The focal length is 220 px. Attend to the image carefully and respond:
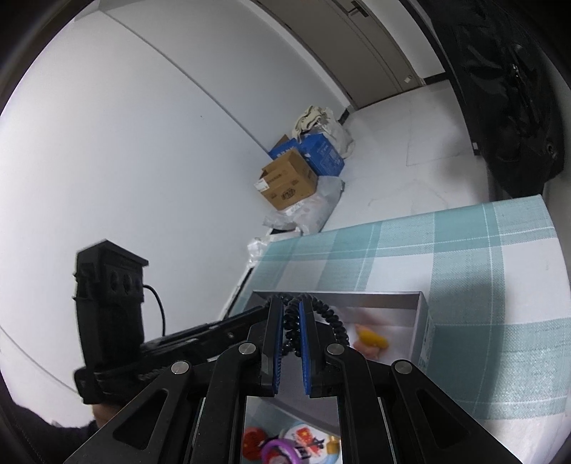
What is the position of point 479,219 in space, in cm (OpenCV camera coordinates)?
(18.8, -2.9, 16.0)

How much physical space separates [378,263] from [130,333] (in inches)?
9.71

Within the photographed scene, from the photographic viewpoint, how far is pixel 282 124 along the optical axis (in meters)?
1.392

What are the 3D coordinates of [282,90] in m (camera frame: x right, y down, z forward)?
(-0.078, -1.245, 1.407)

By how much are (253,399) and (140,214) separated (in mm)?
926

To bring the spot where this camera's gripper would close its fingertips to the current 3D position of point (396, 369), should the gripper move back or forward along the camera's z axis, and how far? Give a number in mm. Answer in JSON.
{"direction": "back", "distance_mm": 68}

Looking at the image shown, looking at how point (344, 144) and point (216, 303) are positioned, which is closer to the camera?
point (216, 303)

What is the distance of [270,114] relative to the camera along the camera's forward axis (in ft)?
4.335

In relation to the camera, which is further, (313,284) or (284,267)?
(284,267)

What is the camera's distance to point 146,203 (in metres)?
0.822

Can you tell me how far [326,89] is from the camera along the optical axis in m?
1.832

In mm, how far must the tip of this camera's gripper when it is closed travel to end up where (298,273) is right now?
180

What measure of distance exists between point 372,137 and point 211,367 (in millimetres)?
1666

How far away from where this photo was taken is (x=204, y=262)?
3.316 feet

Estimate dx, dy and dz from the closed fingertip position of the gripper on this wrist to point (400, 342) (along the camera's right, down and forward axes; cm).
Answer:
(8.8, 4.0, 2.3)

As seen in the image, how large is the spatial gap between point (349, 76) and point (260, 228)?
1.873 metres

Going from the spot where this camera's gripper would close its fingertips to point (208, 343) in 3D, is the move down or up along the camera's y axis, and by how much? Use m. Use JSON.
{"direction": "down", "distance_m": 0.024}

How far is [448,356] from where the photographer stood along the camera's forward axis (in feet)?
0.390

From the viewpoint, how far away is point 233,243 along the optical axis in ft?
3.680

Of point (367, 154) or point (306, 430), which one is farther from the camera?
point (367, 154)

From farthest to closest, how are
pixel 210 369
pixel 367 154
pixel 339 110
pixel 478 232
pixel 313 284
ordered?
pixel 339 110 → pixel 367 154 → pixel 313 284 → pixel 478 232 → pixel 210 369

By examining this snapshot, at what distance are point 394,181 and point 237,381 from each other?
1.084m

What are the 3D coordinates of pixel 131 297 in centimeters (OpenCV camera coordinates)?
(-13.6, 4.2, 14.8)

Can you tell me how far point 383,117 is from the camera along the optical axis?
147.1 centimetres

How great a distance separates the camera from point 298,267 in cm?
31.5

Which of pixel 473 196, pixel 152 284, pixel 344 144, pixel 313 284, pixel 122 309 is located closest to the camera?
pixel 122 309

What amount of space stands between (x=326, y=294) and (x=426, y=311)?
0.078 m
